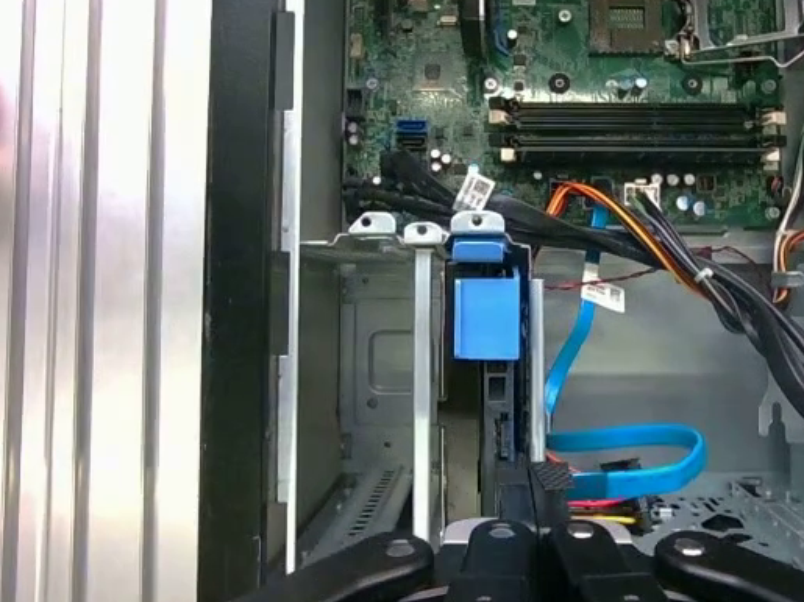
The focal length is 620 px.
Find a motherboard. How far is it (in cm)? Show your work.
Location: (533, 27)
Edge pixels: (348, 50), (759, 50)
Apparent span = 759 - 348 = 411 px
Physical span ≈ 22.7 cm
Depth = focal length × physical span / apparent span = 620 × 22.7 / 411 = 34.2 cm
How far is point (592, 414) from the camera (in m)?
0.355
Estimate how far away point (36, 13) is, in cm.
37.0
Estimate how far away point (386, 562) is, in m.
0.104
